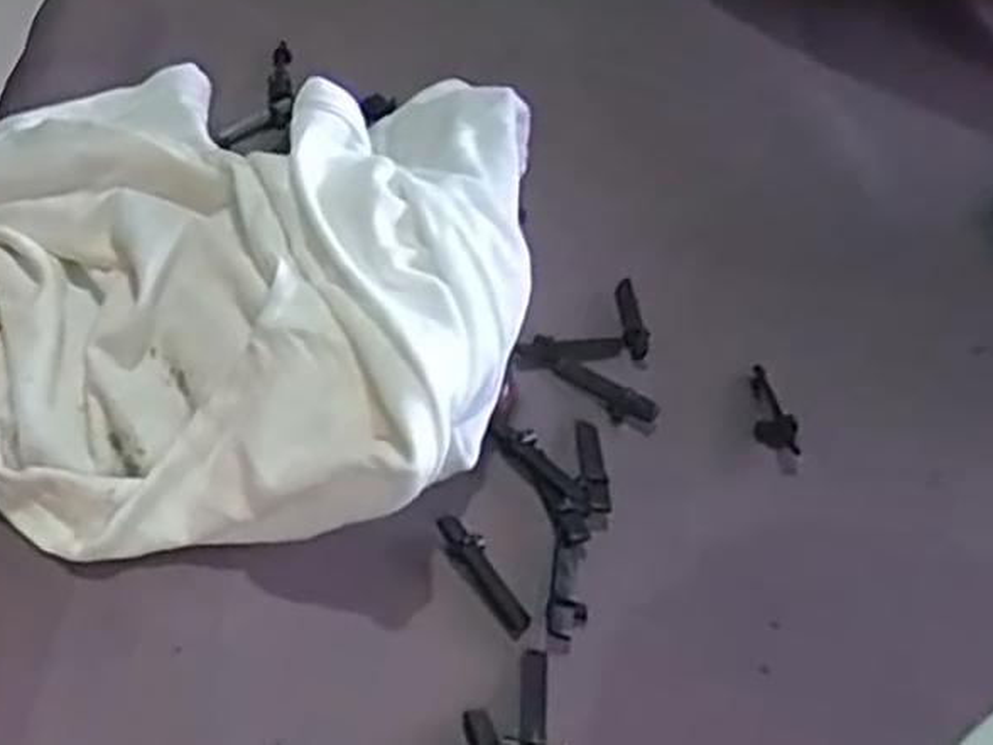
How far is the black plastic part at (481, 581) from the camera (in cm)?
28.4
